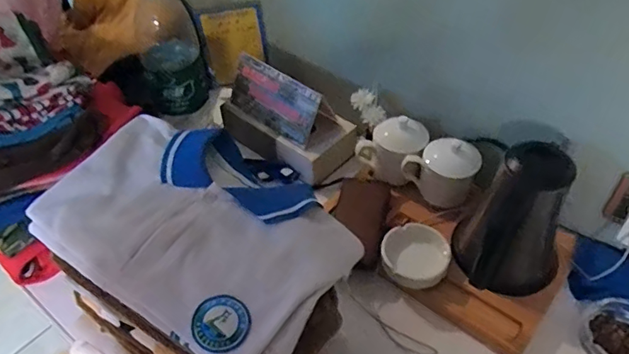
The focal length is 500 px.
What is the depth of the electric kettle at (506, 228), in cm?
68.9
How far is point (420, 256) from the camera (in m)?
0.745
